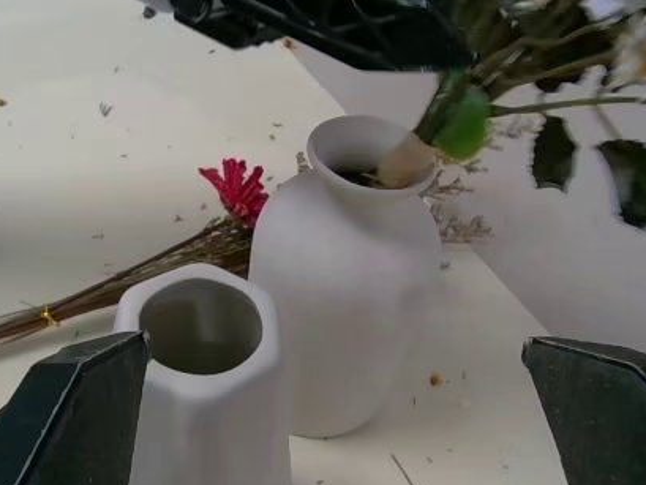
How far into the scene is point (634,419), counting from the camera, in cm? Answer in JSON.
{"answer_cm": 7.5}

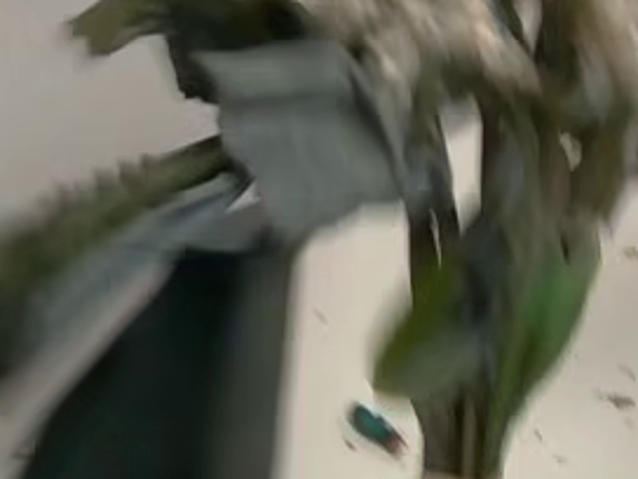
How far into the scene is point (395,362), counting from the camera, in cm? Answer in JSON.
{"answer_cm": 10.7}

